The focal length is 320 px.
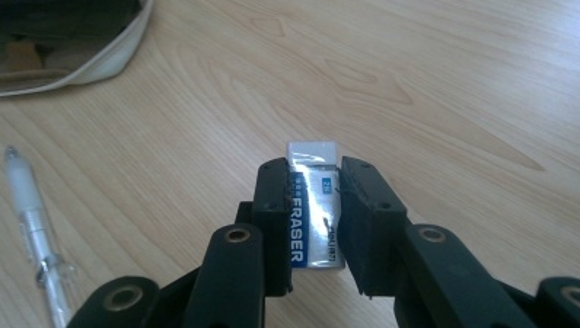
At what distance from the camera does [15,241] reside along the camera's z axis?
161mm

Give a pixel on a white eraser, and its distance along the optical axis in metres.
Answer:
[314,210], 0.091 metres

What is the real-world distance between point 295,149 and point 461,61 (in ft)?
0.52

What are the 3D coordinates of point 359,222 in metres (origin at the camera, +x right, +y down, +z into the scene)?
(0.017, 0.014, 0.077)

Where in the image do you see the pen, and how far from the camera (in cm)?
(37, 232), 16.1 cm

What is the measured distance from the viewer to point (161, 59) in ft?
0.72

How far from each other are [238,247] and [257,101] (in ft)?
0.46

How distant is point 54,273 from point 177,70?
0.14 meters

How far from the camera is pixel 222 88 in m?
0.20

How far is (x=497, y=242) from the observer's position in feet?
0.47

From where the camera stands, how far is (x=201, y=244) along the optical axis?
6.04 inches

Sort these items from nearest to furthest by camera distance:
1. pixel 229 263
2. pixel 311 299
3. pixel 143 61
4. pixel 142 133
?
pixel 229 263 < pixel 311 299 < pixel 142 133 < pixel 143 61

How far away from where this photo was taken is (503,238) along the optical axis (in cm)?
14.4

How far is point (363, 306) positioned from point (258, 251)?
0.299 ft

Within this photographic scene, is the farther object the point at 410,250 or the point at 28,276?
the point at 28,276

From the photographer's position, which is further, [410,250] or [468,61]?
[468,61]

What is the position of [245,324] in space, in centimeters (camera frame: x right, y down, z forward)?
(-0.7, 2.4, 4.8)

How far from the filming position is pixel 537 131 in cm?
16.9

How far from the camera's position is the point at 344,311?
0.14 m
